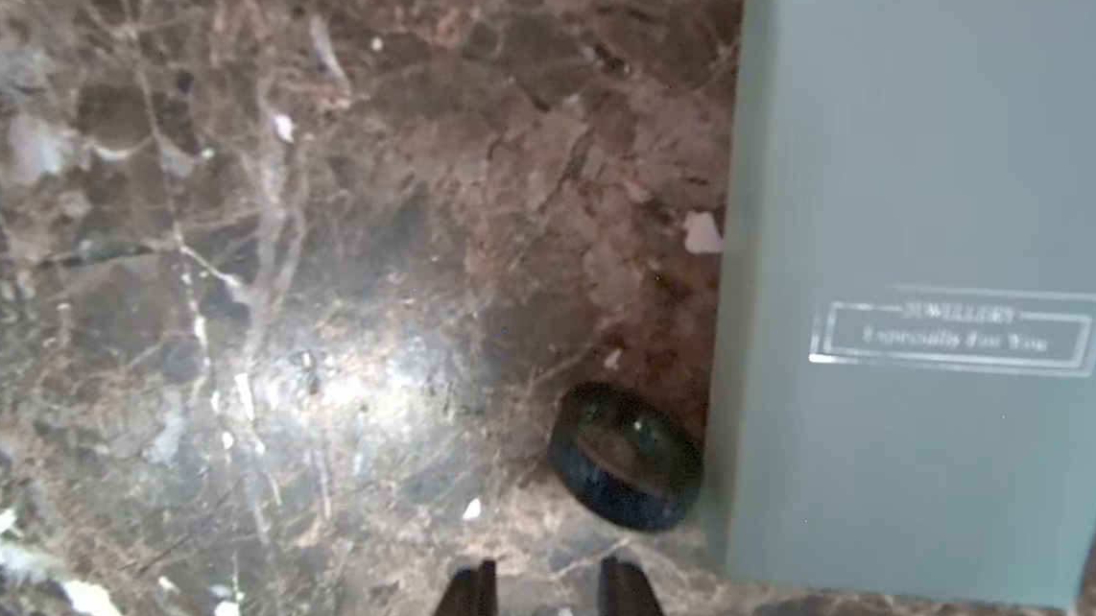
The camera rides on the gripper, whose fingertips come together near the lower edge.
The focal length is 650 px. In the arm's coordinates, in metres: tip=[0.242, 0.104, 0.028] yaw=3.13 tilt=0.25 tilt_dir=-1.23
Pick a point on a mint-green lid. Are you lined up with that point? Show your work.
Mint-green lid: pixel (963, 282)
Where the gripper would land: (551, 511)
Error right in the picture: about 0.052 m
Error up in the picture: about 0.047 m
Picture right, in the arm's axes = (cos(yaw), sin(yaw)) = (cos(3.13), sin(3.13)) = (-1.000, 0.012)
Picture up, in the arm's axes = (-sin(yaw), cos(yaw)) = (-0.012, -1.000)
Move = error right * picture right + error up * picture up = 0.052 * (-1.000, 0.012) + 0.047 * (-0.012, -1.000) = (-0.053, -0.046) m
Target = tip + move = (0.242, 0.104) + (-0.053, -0.046) = (0.189, 0.058) m
Length of the move = sqrt((-0.053)^2 + (-0.046)^2) = 0.070 m
Lined up (within 0.02 m)? 0.070 >= 0.02, so no
